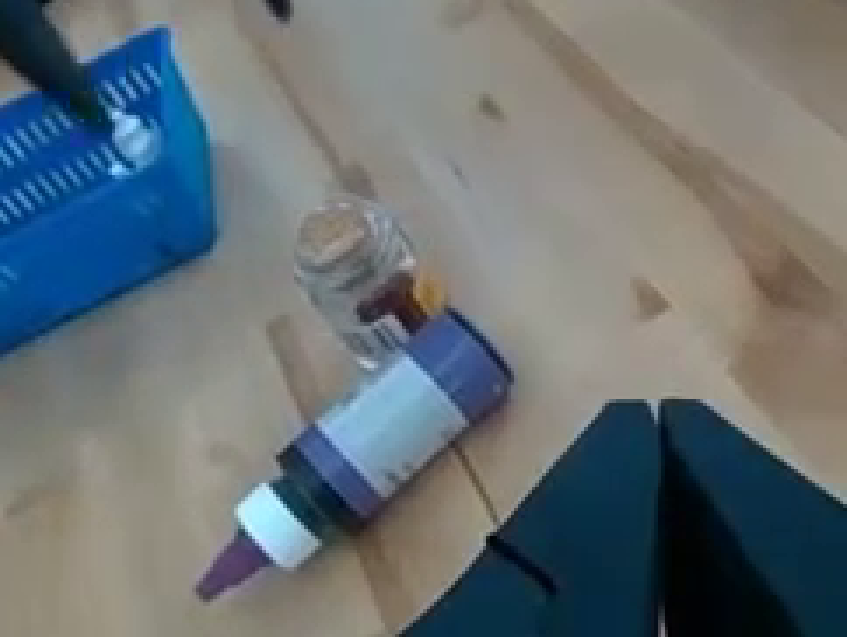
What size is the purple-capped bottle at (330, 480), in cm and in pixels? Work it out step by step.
True size ~ 12.0 cm
Opposite edges: (200, 596), (486, 342)
Size in pixels = sqrt((486 - 200)**2 + (596 - 342)**2) = 383 px
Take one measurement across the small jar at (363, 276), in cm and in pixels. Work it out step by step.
True size ~ 3.8 cm
Opposite edges: (320, 306), (412, 243)
Size in pixels = sqrt((412 - 320)**2 + (306 - 243)**2) = 112 px
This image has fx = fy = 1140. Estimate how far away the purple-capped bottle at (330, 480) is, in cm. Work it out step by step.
Depth = focal length * true size / size in pixels = 1140 * 12.0 / 383 = 35.7 cm
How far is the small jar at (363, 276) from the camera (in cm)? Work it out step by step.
Depth = focal length * true size / size in pixels = 1140 * 3.8 / 112 = 38.7 cm
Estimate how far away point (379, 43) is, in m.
0.564
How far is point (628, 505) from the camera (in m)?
0.080
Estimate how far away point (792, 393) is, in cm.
34.9
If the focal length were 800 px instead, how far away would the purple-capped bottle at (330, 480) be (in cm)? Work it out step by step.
Depth = focal length * true size / size in pixels = 800 * 12.0 / 383 = 25.1 cm
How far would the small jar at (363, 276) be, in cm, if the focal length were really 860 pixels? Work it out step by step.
Depth = focal length * true size / size in pixels = 860 * 3.8 / 112 = 29.2 cm
